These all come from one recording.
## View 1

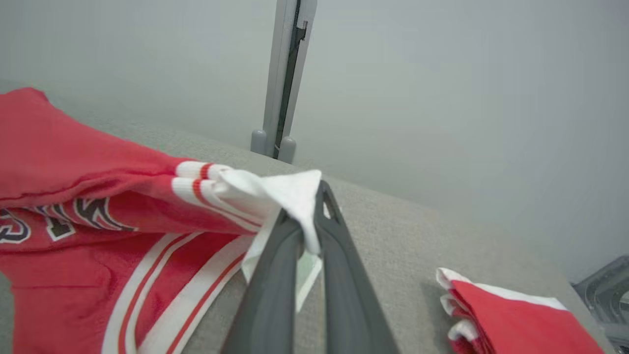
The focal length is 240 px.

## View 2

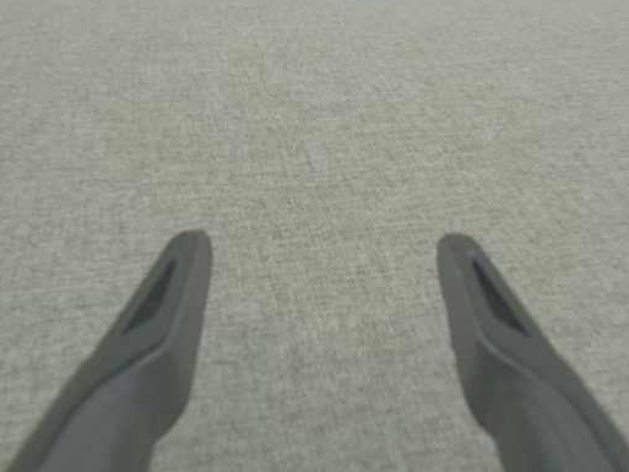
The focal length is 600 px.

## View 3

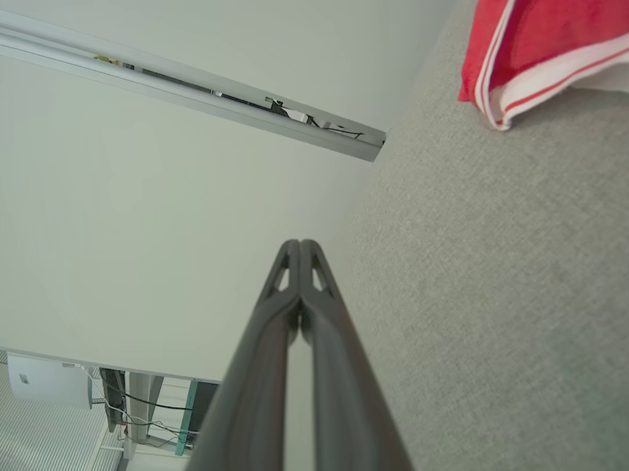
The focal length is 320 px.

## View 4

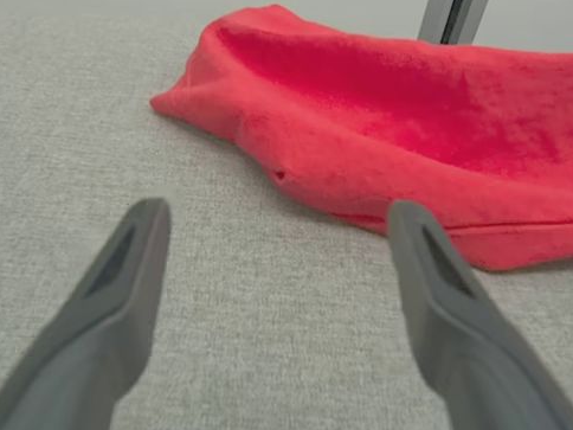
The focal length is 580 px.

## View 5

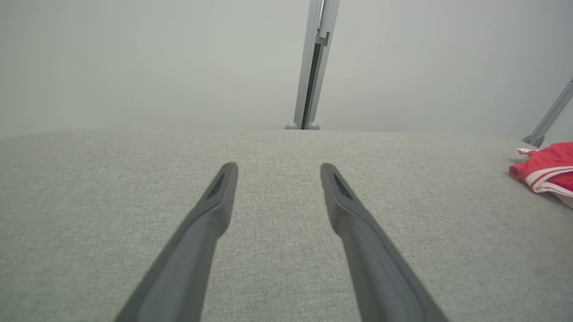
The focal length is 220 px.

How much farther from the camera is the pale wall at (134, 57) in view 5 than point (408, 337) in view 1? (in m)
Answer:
0.35 m.
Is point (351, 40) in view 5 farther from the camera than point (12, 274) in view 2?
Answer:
Yes.
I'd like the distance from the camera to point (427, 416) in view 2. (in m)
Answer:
0.12 m.
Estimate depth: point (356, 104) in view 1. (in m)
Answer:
0.55 m.
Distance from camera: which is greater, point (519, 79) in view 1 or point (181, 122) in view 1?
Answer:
Point (181, 122) in view 1.
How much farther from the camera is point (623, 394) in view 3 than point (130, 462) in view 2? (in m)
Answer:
0.04 m.
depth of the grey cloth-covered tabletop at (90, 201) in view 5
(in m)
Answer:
0.21 m.
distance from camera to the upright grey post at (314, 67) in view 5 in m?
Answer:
0.64 m.
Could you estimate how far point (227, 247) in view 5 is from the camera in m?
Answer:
0.18 m.
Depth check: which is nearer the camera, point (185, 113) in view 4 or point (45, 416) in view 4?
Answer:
Point (45, 416) in view 4.
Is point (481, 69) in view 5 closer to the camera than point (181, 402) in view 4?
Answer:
No.
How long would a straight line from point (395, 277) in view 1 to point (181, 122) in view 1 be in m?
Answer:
0.65 m.
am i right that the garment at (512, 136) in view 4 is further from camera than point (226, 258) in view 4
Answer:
Yes.
